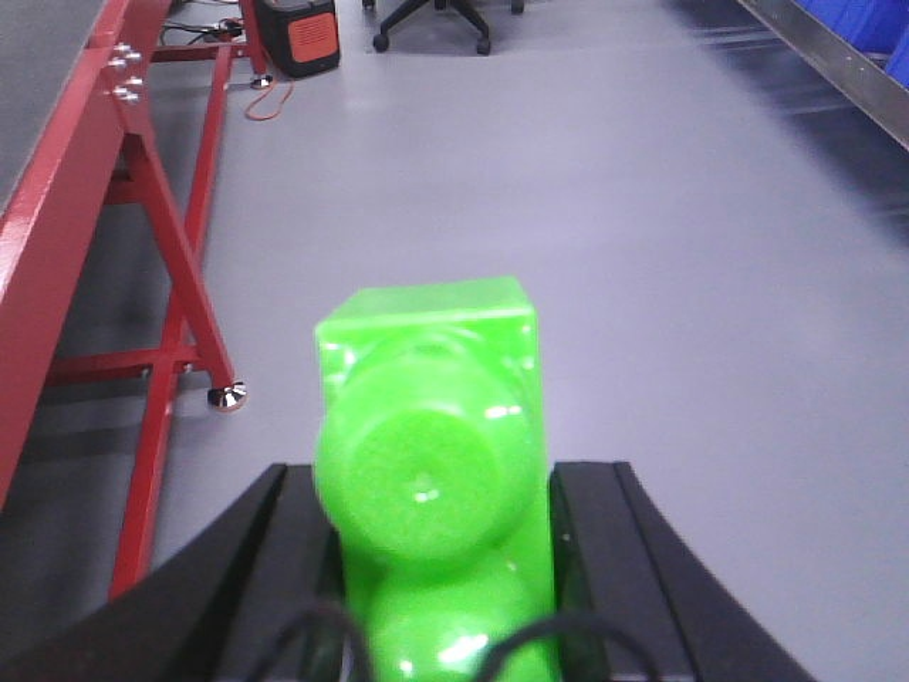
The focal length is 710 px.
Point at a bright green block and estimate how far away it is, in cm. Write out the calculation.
Position in the image: (431, 458)
Edge pixels: (318, 491), (546, 475)
Size in pixels = √((546 − 318)² + (491 − 475)²) = 229 px
True size ≈ 3.1 cm
Depth = focal length × true size ÷ size in pixels = 710 × 3.1 ÷ 229 = 9.6 cm
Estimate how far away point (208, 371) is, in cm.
142.4
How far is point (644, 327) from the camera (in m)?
1.662
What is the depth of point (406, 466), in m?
0.090
